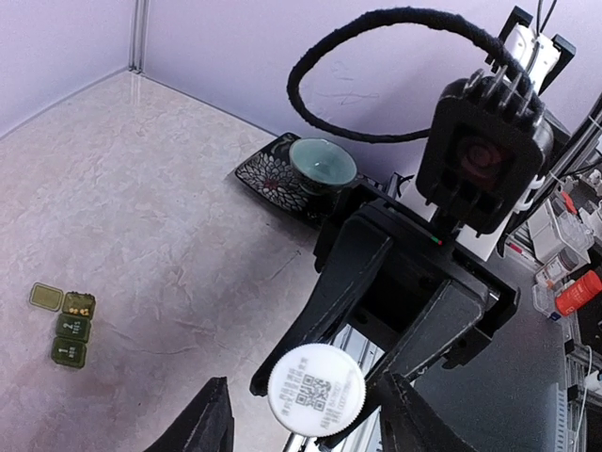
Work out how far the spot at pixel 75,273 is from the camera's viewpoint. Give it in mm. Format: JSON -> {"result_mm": 362}
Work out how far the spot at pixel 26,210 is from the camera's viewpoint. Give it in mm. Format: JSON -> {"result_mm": 387}
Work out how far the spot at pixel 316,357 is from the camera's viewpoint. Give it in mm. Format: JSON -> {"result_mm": 79}
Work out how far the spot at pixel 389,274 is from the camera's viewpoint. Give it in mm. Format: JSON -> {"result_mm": 143}
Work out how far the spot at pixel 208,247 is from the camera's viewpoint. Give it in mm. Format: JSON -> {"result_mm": 457}
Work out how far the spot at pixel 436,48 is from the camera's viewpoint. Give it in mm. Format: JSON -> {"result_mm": 517}
